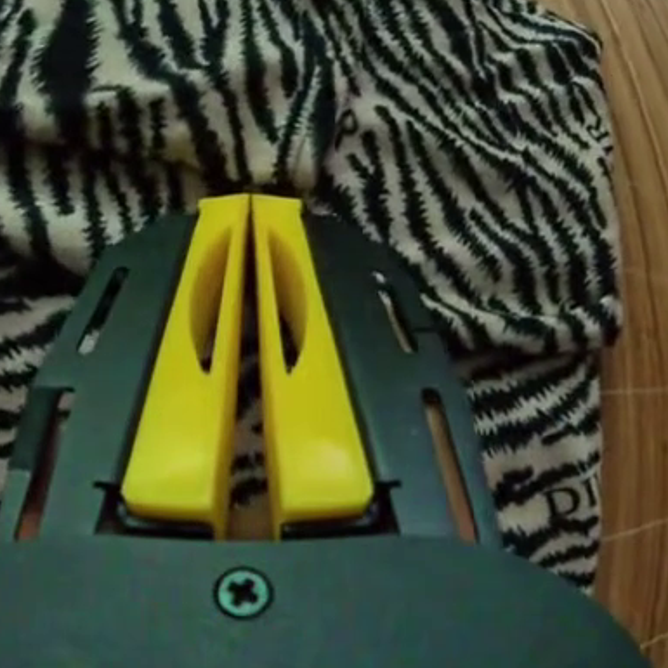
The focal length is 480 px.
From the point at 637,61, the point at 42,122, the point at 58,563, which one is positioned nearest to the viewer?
the point at 58,563

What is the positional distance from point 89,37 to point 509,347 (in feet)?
0.639

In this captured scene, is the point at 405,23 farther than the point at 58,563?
Yes

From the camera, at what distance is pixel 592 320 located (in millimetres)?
181

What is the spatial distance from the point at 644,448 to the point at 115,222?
0.850 feet

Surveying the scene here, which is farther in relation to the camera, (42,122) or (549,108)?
(549,108)

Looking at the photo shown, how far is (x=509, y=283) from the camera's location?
0.183 m

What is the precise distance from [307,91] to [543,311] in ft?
0.415

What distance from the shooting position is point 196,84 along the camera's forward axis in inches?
5.86

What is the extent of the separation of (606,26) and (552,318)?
0.817 ft

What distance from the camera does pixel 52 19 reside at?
13.5 centimetres

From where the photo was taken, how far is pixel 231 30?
159mm

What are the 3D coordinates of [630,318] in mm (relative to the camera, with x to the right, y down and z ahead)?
(154, -1, 229)

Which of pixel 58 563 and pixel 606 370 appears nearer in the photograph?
pixel 58 563

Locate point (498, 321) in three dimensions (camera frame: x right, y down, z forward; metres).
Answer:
(0.059, -0.003, 0.170)

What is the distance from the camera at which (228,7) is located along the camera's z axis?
0.526ft

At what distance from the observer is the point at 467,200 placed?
0.187 metres

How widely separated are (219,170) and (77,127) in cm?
5.1

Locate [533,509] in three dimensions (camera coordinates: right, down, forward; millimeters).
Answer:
(78, 70, 179)

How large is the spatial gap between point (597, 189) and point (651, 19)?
26.3 cm

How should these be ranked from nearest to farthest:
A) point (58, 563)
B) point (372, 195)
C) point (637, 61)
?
point (58, 563)
point (372, 195)
point (637, 61)

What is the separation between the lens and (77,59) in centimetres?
13.5

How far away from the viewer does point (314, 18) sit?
0.573ft
